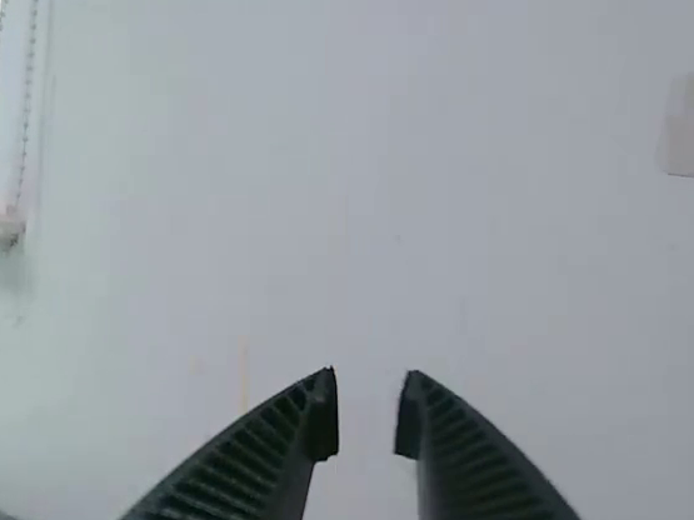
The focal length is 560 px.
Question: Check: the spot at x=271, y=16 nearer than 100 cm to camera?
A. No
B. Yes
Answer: B

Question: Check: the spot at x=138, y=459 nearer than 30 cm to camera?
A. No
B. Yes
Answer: A

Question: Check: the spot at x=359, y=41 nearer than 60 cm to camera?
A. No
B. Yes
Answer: B

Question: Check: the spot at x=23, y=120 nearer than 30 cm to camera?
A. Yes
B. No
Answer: B

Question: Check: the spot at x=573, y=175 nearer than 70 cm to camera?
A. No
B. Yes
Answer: B

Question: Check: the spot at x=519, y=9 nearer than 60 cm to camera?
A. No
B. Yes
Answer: B

